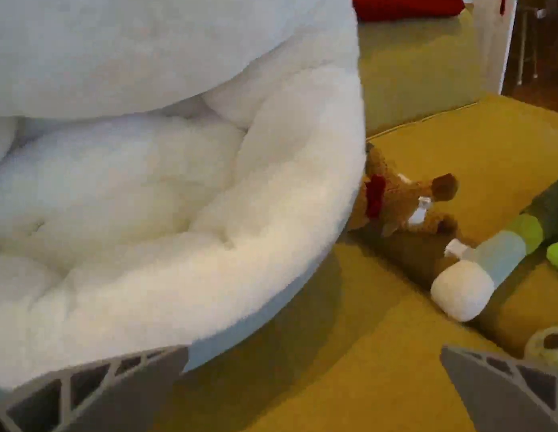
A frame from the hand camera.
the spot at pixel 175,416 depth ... 11.8 in
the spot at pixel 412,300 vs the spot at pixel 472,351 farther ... the spot at pixel 412,300
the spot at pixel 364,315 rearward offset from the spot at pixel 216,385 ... 2.0 in
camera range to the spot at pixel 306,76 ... 15.8 in
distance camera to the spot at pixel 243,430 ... 11.1 in
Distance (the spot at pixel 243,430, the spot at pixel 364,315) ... 6.1 in
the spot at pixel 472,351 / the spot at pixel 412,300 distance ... 12.3 in
